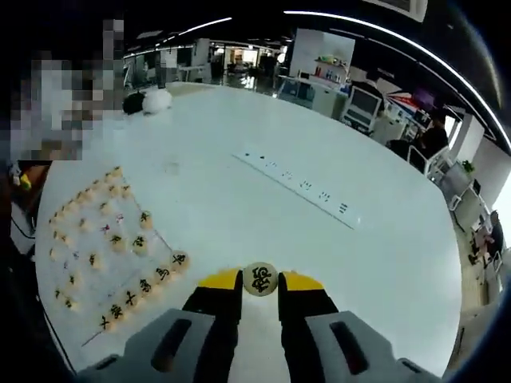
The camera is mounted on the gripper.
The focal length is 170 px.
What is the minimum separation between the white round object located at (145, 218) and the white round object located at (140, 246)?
2 centimeters.
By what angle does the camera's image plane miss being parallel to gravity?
44 degrees.
